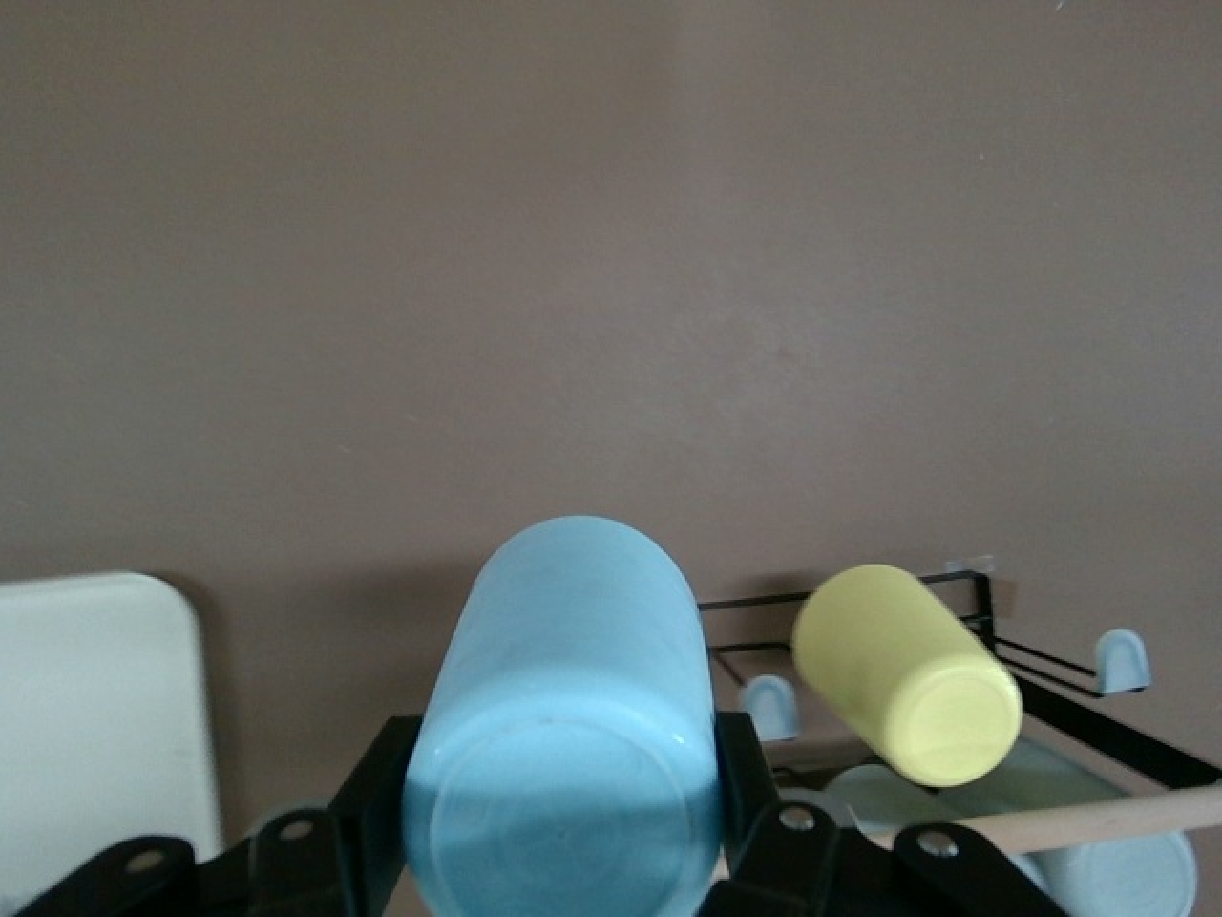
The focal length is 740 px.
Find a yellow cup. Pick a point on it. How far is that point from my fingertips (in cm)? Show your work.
Where the fingertips would meet: at (570, 746), depth: about 16.4 cm
Yellow cup: at (907, 669), depth: about 29.0 cm
Ahead = object depth - fingertip depth = 29.0 - 16.4 = 12.6 cm
Right of the fingertips: about 12.5 cm
Down from the fingertips: about 1.8 cm
Total distance = sqrt(ahead^2 + right^2 + down^2) = sqrt(12.6^2 + 12.5^2 + 1.8^2) = 17.8 cm
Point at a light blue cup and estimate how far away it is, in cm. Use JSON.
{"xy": [564, 726], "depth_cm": 12.6}
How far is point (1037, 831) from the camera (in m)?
0.27
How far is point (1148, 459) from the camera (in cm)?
47.5
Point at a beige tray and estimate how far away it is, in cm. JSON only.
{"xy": [98, 707], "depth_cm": 40.0}
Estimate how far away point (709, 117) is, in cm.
43.9
